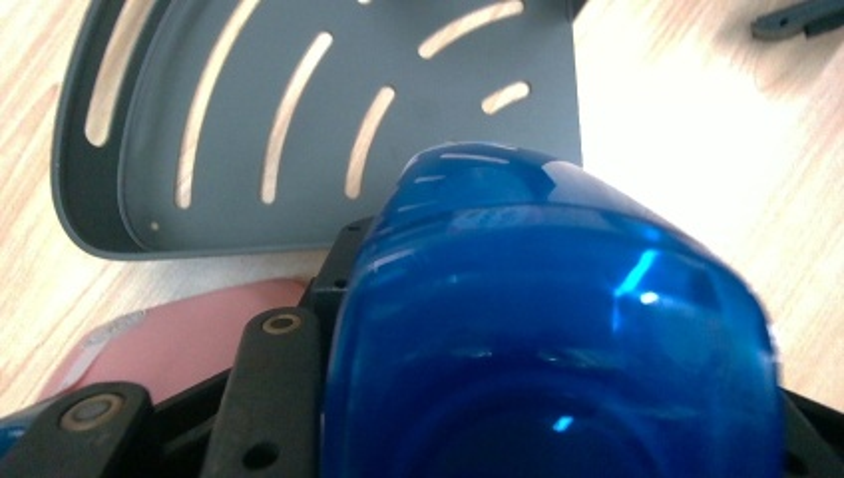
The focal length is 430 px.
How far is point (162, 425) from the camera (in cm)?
6.4
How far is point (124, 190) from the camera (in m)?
0.203
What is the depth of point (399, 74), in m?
0.209
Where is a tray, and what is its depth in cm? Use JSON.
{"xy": [172, 186], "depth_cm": 20.6}
